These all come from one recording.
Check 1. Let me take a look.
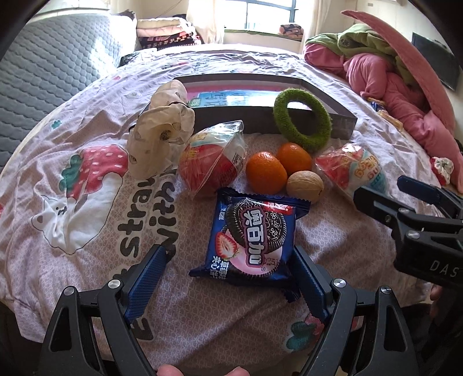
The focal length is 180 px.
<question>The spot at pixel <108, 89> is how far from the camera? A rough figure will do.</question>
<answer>374mm</answer>
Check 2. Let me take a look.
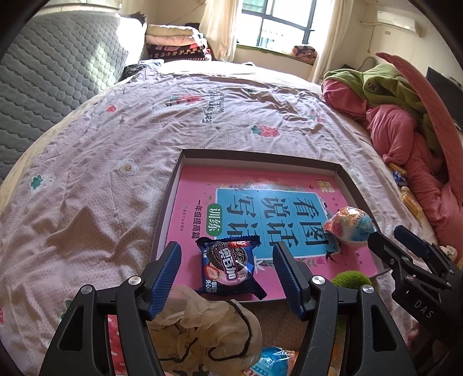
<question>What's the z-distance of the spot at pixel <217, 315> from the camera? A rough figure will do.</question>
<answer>93mm</answer>
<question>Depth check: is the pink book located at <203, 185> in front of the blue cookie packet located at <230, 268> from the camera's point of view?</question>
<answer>no</answer>
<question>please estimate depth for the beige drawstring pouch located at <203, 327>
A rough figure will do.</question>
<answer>91mm</answer>
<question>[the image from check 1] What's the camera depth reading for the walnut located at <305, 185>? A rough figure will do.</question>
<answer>134mm</answer>
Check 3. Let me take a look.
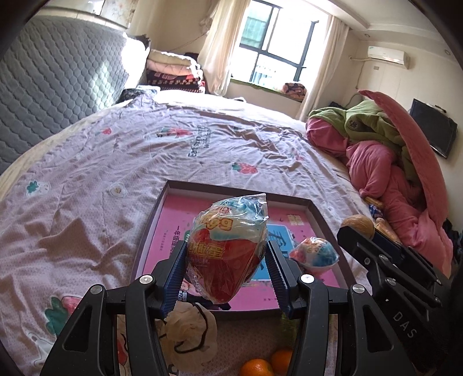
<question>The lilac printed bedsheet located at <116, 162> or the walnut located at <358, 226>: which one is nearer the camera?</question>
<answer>the walnut</answer>
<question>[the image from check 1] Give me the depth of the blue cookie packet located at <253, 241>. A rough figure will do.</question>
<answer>100mm</answer>
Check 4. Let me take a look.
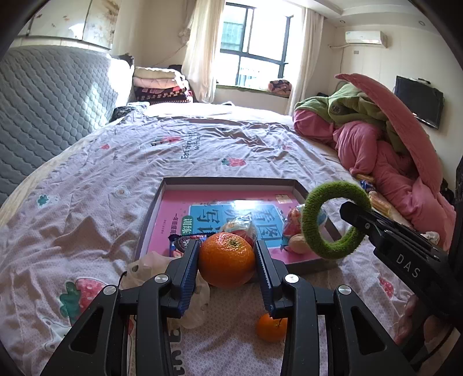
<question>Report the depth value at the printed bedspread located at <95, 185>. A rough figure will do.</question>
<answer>320mm</answer>
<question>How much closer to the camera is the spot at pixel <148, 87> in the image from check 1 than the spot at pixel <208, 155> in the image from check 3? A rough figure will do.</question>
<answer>136mm</answer>
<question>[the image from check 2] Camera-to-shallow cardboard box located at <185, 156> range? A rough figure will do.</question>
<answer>281mm</answer>
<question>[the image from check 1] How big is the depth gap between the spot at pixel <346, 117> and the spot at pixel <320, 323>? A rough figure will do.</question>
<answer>99mm</answer>
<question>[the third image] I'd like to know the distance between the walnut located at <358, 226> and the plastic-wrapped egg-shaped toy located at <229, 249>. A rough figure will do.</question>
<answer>109mm</answer>
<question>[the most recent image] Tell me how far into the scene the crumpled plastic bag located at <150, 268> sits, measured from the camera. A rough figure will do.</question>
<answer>144mm</answer>
